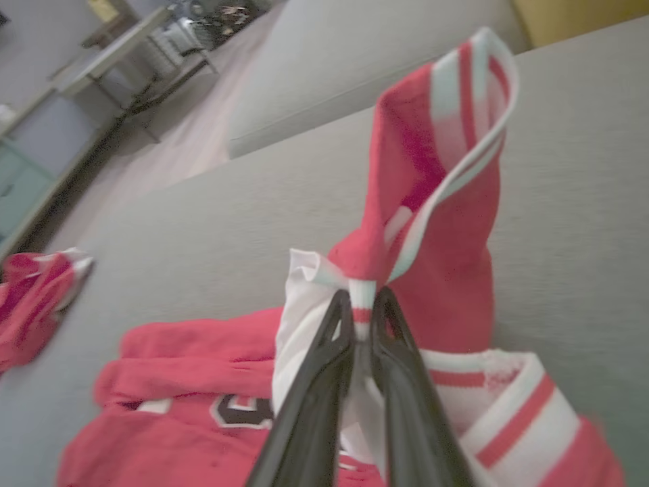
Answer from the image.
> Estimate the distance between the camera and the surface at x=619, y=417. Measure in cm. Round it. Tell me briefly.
About 13 cm.
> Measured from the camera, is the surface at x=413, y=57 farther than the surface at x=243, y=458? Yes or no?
Yes
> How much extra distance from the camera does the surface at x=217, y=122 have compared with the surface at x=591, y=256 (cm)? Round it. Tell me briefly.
I'd say 168 cm.
